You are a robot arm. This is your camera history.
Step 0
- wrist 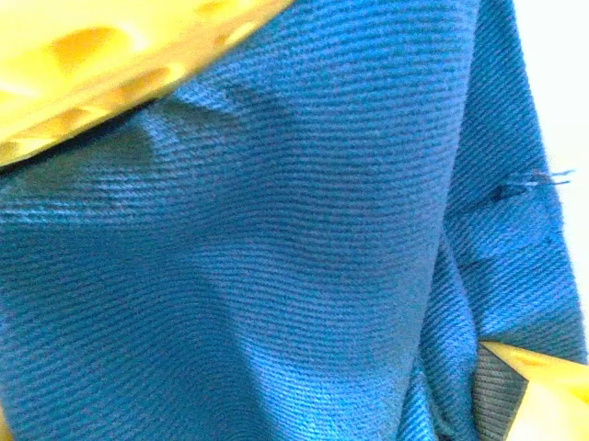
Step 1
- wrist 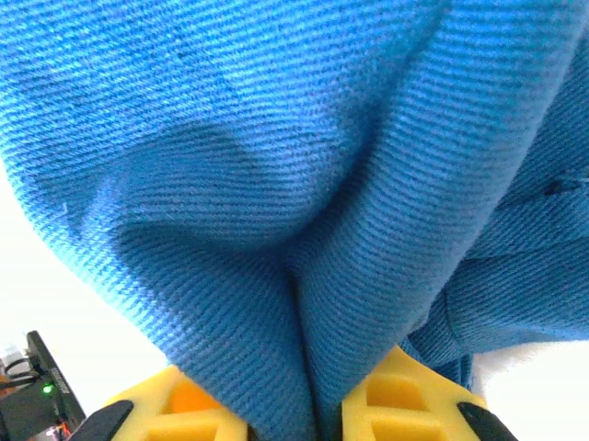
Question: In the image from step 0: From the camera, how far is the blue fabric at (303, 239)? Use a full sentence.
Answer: The blue fabric at (303, 239) has a depth from the camera of 6.6 centimetres.

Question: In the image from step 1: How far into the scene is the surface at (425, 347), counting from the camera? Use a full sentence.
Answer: Looking through the camera, the surface at (425, 347) is about 11.3 centimetres away.

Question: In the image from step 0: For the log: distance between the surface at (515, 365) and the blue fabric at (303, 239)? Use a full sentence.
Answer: Taking depth into account, the surface at (515, 365) and the blue fabric at (303, 239) are 5.4 centimetres apart.

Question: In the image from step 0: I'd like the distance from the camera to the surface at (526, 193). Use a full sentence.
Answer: From where the picture was taken, the surface at (526, 193) is about 8.9 centimetres away.

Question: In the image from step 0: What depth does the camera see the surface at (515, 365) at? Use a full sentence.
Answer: The estimated depth of the surface at (515, 365) from the camera is 7.6 centimetres.

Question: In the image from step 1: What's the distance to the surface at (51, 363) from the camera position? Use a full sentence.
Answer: The image puts the surface at (51, 363) at a depth of 48.1 centimetres.

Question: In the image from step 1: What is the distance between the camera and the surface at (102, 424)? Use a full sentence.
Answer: From the lens, the surface at (102, 424) is about 5.6 centimetres away.

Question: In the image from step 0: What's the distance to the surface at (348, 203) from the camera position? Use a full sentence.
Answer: Along the camera's viewing axis, the surface at (348, 203) is 6.2 centimetres out.

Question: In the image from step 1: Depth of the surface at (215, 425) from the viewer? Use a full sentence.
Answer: The distance from the camera to the surface at (215, 425) comes out to 5.7 centimetres.

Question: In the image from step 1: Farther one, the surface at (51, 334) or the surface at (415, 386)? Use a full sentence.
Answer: Of the surface at (51, 334) and the surface at (415, 386), the one with the larger depth is the surface at (51, 334).

